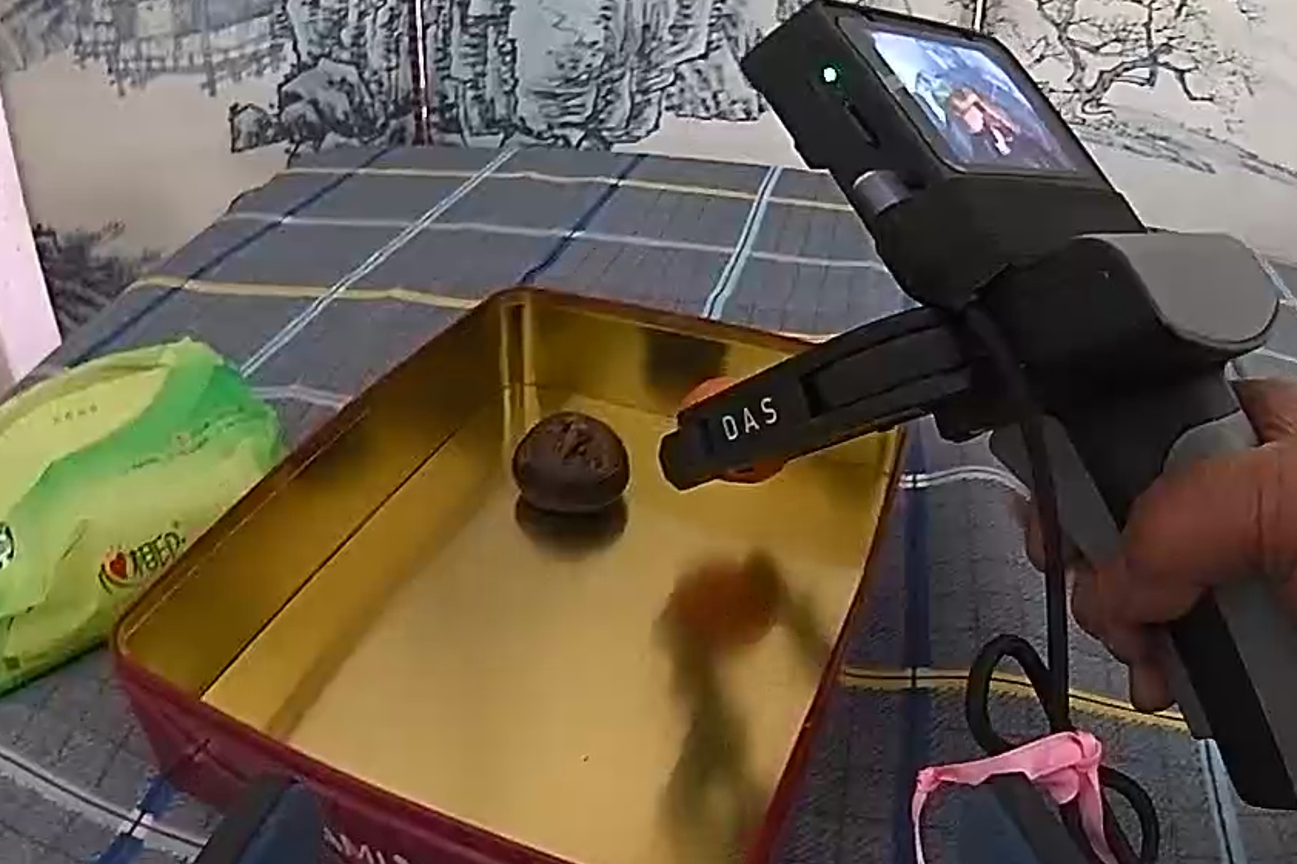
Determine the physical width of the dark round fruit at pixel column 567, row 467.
4.1 cm.

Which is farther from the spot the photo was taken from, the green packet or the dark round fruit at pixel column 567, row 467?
The dark round fruit.

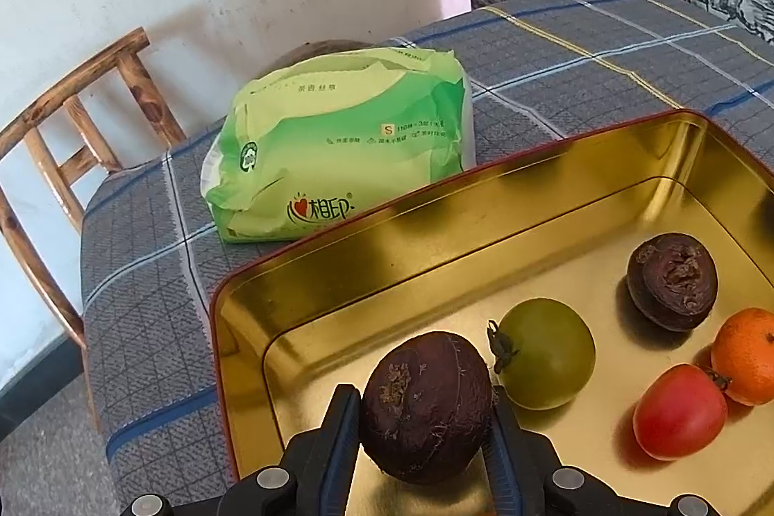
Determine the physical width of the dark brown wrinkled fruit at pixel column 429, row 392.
3.4 cm.

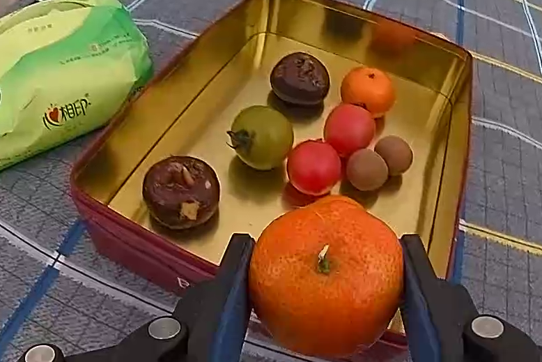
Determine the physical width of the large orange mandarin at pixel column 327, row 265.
3.7 cm.

